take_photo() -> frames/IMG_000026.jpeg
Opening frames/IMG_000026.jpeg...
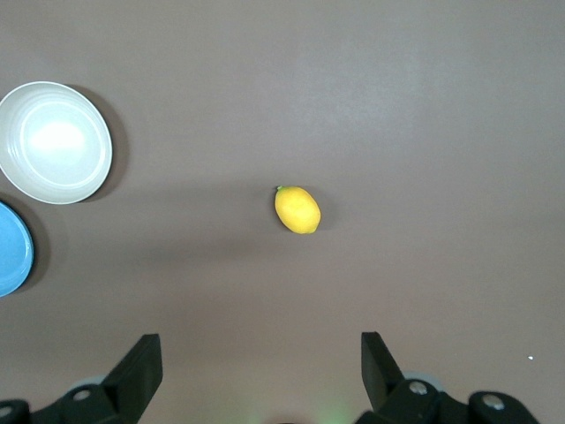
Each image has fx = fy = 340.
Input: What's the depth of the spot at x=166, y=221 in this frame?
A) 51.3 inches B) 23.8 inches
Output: B) 23.8 inches
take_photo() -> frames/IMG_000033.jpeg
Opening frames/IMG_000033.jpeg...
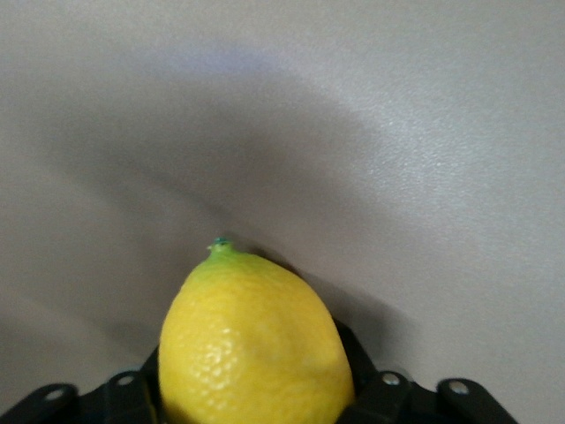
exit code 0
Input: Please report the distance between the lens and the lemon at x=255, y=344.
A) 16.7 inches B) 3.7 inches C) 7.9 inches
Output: B) 3.7 inches
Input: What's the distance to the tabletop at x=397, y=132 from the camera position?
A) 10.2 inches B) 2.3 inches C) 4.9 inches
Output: C) 4.9 inches
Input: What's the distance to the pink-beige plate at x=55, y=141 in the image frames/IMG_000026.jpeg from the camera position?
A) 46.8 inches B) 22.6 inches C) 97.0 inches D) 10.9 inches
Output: B) 22.6 inches
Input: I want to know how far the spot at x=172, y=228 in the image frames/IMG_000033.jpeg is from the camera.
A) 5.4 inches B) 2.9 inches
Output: A) 5.4 inches
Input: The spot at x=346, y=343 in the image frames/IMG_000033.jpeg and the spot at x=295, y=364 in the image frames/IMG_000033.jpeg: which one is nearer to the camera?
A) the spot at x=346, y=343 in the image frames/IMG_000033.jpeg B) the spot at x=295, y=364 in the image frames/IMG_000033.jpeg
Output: B) the spot at x=295, y=364 in the image frames/IMG_000033.jpeg
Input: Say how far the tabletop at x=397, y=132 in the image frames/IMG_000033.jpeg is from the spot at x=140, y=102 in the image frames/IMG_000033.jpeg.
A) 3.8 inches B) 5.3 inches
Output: A) 3.8 inches
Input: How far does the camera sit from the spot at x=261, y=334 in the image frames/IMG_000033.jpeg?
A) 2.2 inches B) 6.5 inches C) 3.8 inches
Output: C) 3.8 inches
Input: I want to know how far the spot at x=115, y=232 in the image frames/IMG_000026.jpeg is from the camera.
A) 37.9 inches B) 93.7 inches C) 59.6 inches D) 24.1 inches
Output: D) 24.1 inches
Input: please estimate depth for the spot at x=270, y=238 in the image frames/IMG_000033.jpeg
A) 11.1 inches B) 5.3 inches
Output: B) 5.3 inches
